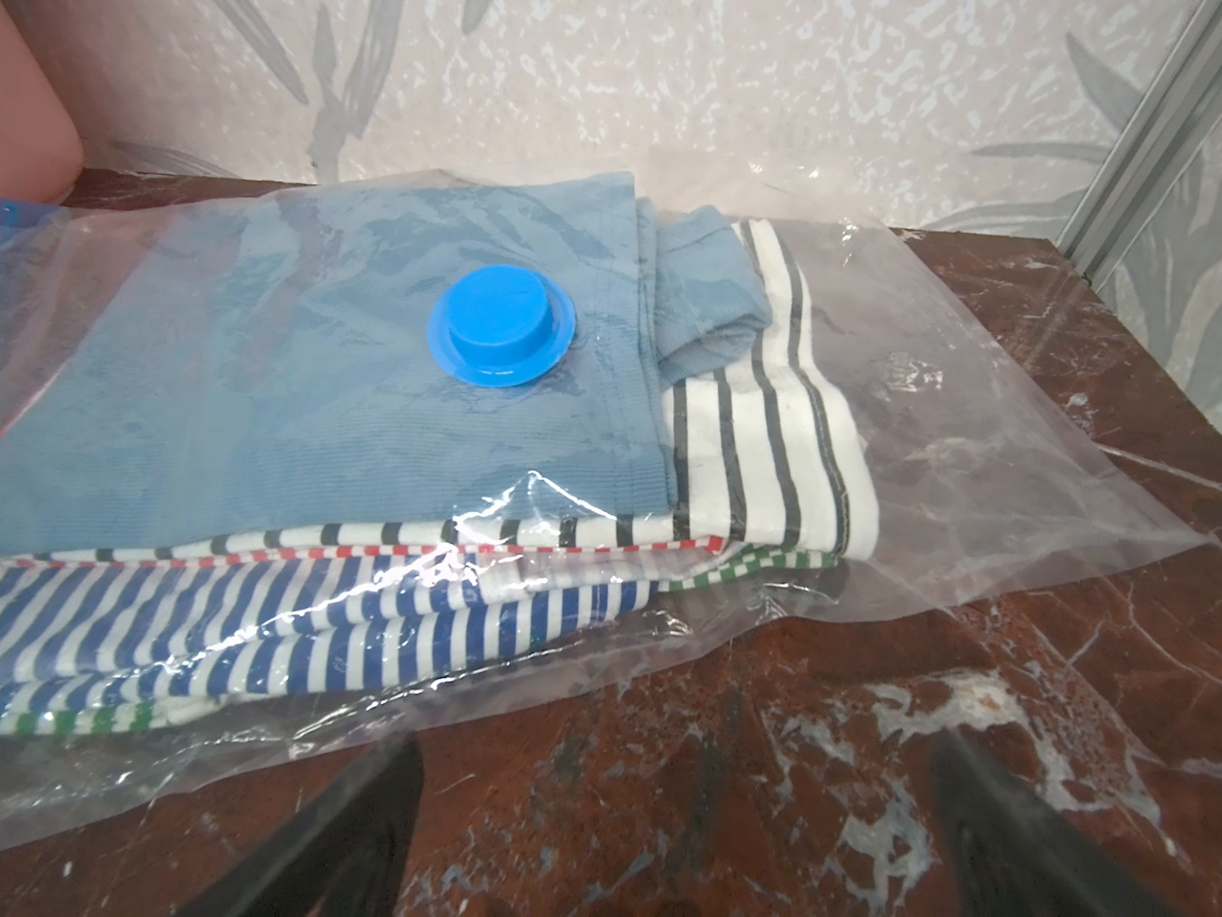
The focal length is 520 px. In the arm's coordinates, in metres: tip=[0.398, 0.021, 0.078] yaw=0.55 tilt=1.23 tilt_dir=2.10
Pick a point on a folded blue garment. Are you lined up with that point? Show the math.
Folded blue garment: pixel (272, 380)
Spot straight below the gripper: (659, 836)
Error right in the image ≈ -0.147 m
Error up in the image ≈ 0.120 m
Image right, in the arm's axes = (cos(yaw), sin(yaw)) = (cos(0.55), sin(0.55)) = (0.853, 0.523)
Image up, in the arm's axes = (-sin(yaw), cos(yaw)) = (-0.523, 0.853)
Move = error right × image right + error up × image up = -0.147 × (0.853, 0.523) + 0.120 × (-0.523, 0.853) = (-0.188, 0.025) m
Target = tip + move = (0.398, 0.021) + (-0.188, 0.025) = (0.210, 0.046) m
Length of the move = √((-0.188)² + 0.025²) = 0.190 m
Lined up (within 0.02 m)? 0.190 ≥ 0.02, so no
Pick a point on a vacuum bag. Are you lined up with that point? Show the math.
Vacuum bag: pixel (944, 445)
Spot straight below the gripper: (659, 836)
Error right in the image ≈ 0.136 m
Error up in the image ≈ 0.150 m
Image right, in the arm's axes = (cos(yaw), sin(yaw)) = (cos(0.55), sin(0.55)) = (0.853, 0.523)
Image up, in the arm's axes = (-sin(yaw), cos(yaw)) = (-0.523, 0.853)
Move = error right × image right + error up × image up = 0.136 × (0.853, 0.523) + 0.150 × (-0.523, 0.853) = (0.038, 0.199) m
Target = tip + move = (0.398, 0.021) + (0.038, 0.199) = (0.436, 0.220) m
Length of the move = √(0.038² + 0.199²) = 0.203 m
Lined up (within 0.02 m)? 0.203 ≥ 0.02, so no
